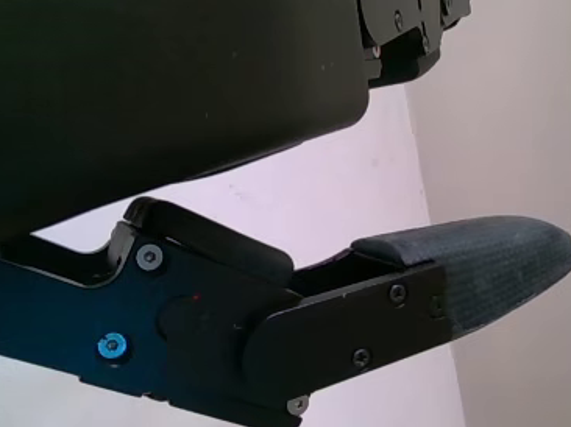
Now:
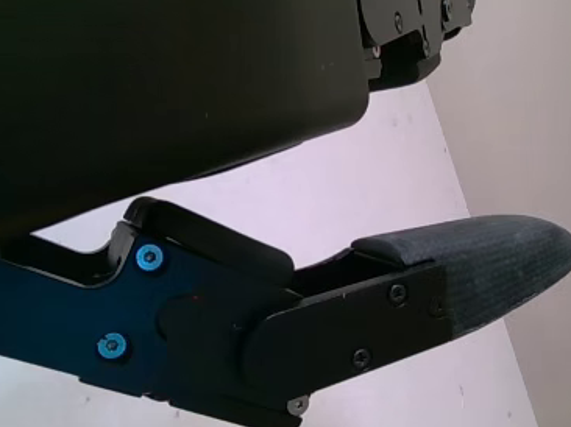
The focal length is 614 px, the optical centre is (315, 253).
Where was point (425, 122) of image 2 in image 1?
[406, 158]
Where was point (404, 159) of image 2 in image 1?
[380, 195]
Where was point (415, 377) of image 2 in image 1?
[360, 416]
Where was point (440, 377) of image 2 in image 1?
[385, 417]
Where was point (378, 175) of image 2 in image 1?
[351, 210]
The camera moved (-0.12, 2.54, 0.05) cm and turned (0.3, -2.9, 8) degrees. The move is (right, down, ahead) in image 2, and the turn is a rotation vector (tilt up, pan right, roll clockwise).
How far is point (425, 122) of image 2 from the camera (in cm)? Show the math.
Match in image 1: (406, 158)
Lens distortion: small
Corrected for the turn = (406, 158) rotated by (-0.3, 2.9, -8) degrees = (424, 147)
Shift in y = 147 - 122 = 25 px
Pixels from centre = 147 - 253 = -106 px
Depth = (focal length * move down - pixels from centre * move ahead) / shift = (614 * 2.54 - (-106) * 0.05) / 25 = (1559.56 - (-5.3)) / 25 = 1564.86 / 25 = 62.6 cm
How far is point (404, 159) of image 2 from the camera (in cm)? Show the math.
Match in image 1: (380, 195)
Lens distortion: small
Corrected for the turn = (380, 195) rotated by (-0.3, 2.9, -8) degrees = (403, 187)
Shift in y = 187 - 159 = 28 px
Pixels from centre = 187 - 253 = -66 px
Depth = (focal length * move down - pixels from centre * move ahead) / shift = (614 * 2.54 - (-66) * 0.05) / 28 = (1559.56 - (-3.3)) / 28 = 1562.86 / 28 = 55.8 cm
